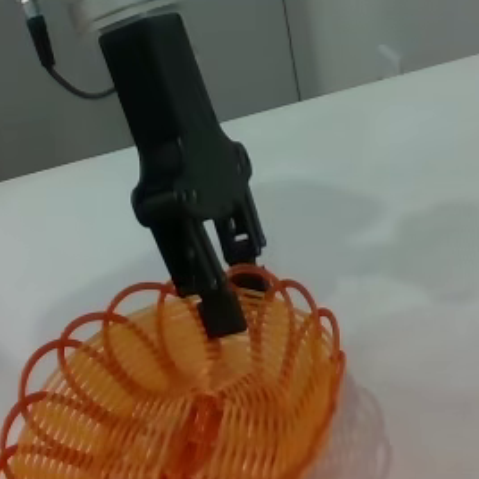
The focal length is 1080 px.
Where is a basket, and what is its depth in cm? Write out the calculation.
Location: (168, 442)
Endpoints: (9, 412), (333, 412)
Size in the image = 333 - 9 = 324 px
True size ≈ 13.7 cm
Distance from the camera = focal length * true size / size in the image = 1080 * 13.7 / 324 = 45.7 cm
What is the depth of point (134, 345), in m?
0.51
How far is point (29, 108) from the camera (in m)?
2.19
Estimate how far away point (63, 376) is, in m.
0.48
